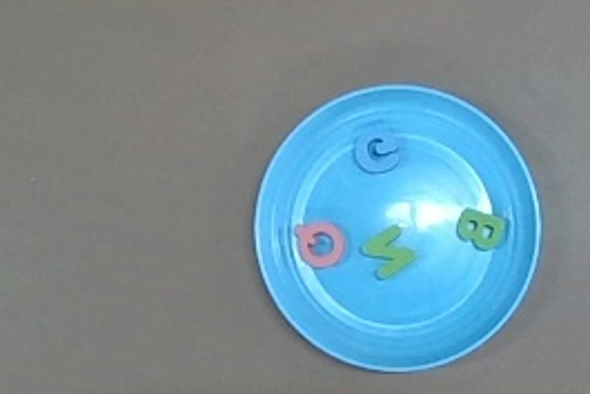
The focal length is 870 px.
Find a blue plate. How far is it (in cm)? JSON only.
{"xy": [399, 203], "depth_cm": 61.7}
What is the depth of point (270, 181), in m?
0.601
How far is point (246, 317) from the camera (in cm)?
62.4
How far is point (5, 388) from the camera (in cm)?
62.5
